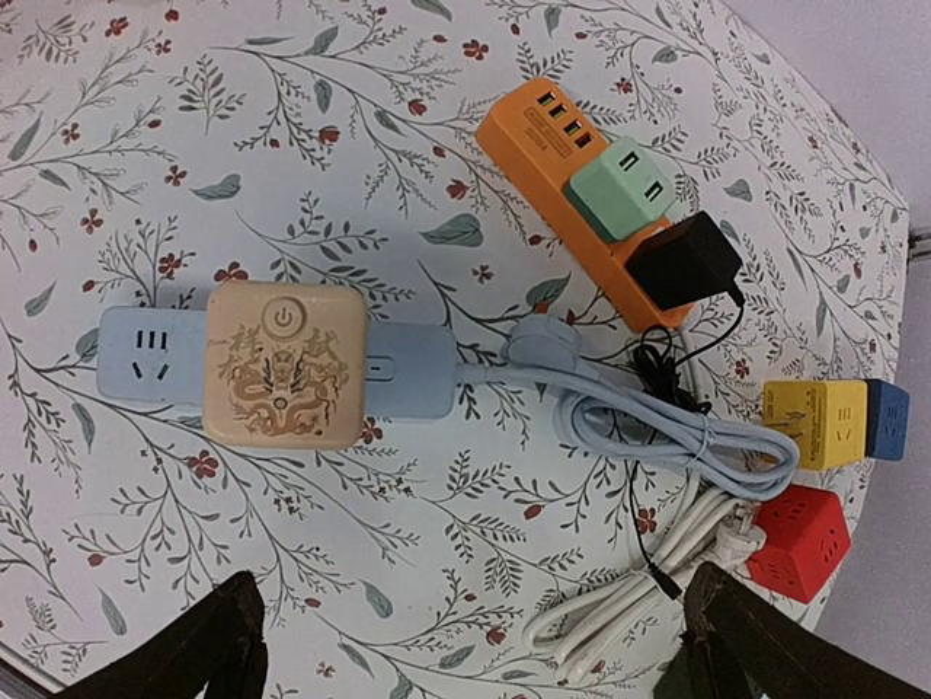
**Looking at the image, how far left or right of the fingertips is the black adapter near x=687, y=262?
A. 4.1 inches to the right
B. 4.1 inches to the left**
A

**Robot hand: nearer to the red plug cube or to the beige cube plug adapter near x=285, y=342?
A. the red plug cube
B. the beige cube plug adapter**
B

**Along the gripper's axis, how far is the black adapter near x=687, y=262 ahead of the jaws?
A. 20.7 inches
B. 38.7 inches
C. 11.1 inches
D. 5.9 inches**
D

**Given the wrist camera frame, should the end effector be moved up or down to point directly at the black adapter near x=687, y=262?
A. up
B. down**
A

